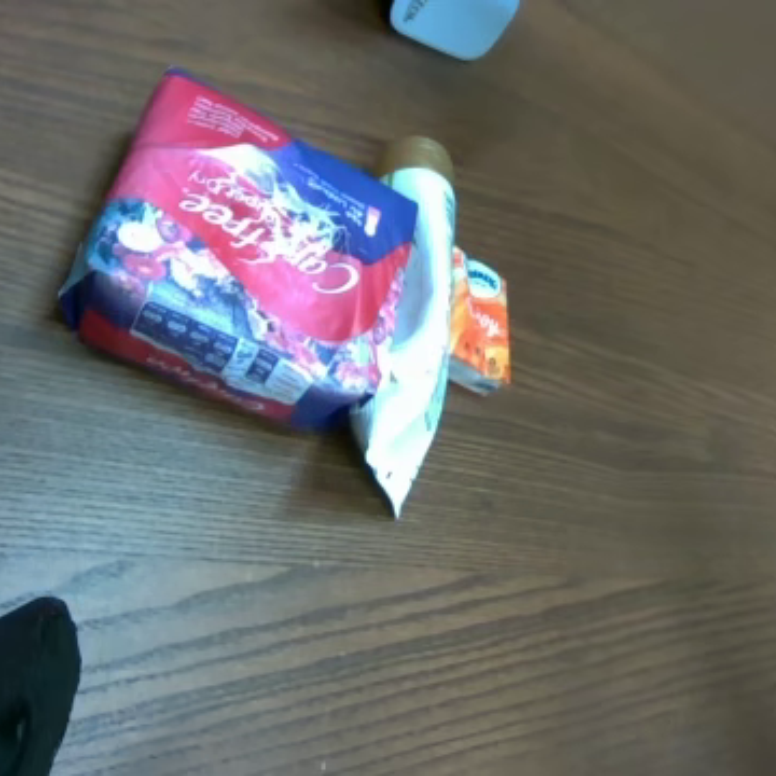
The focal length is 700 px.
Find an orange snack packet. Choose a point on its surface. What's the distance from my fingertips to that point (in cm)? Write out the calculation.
Where the fingertips would meet: at (424, 636), depth ~ 9.5 cm
Orange snack packet: at (479, 337), depth ~ 39.5 cm
Forward = object depth - fingertip depth = 39.5 - 9.5 = 30.0 cm
Right of the fingertips ~ 2.8 cm
Down from the fingertips ~ -6.3 cm
Distance = sqrt(forward**2 + right**2 + down**2) = sqrt(30.0**2 + 2.8**2 + (-6.3)**2) = 30.8 cm
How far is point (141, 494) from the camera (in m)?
0.294
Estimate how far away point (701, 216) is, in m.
0.671
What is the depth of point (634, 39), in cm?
70.6
